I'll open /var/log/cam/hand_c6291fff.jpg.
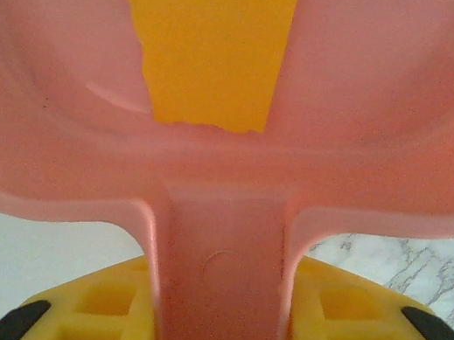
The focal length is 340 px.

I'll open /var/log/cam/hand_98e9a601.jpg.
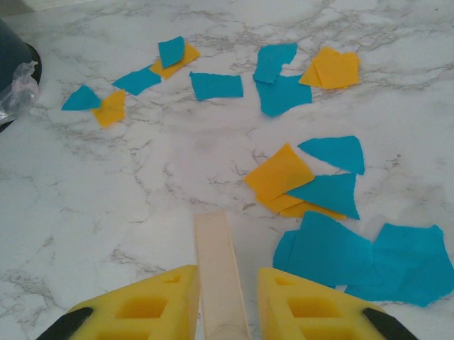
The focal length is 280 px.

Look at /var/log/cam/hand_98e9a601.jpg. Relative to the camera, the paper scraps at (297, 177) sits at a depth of 28.3cm.
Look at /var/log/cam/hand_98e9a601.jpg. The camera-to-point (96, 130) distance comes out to 36.3cm.
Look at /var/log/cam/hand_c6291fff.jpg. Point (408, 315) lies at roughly 6.7cm from the camera.
